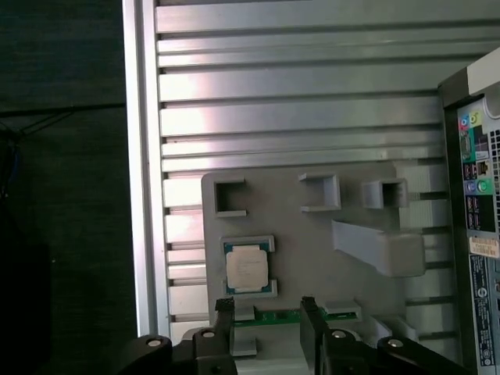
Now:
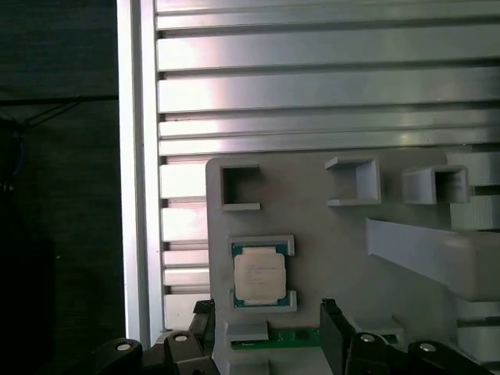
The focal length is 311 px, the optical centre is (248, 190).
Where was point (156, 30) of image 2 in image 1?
[158, 67]
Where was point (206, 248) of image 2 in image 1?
[203, 248]
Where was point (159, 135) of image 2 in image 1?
[162, 155]
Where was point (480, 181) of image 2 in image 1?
[424, 189]
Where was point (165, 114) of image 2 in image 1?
[166, 137]
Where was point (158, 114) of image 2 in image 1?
[161, 137]
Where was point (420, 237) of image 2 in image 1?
[365, 235]
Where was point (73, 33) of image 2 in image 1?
[66, 44]
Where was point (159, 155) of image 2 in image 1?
[162, 171]
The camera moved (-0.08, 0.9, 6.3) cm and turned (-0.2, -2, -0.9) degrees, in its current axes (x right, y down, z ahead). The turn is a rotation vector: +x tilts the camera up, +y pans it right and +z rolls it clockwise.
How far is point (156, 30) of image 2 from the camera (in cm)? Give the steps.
In image 1: (158, 67)
Lens distortion: small
With the camera's turn undone = (158, 67) rotated by (0.2, 2, 0.9) degrees = (171, 66)
Disparity in y = 66 - 30 = 36 px
Pixels from centre = 66 - 190 = -124 px
Depth = (focal length · move down - pixels from centre · move ahead) / disparity = (311 · 0.9 - (-124) · 6.3) / 36 = (279.9 - (-781.2)) / 36 = 1061.1 / 36 = 29.5 cm
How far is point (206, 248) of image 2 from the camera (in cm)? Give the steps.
In image 1: (203, 248)
Lens distortion: small
With the camera's turn undone = (203, 248) rotated by (0.2, 2, 0.9) degrees = (213, 246)
Disparity in x = 213 - 206 = 7 px, too small to triangulate
Depth ≈ 28.5 cm
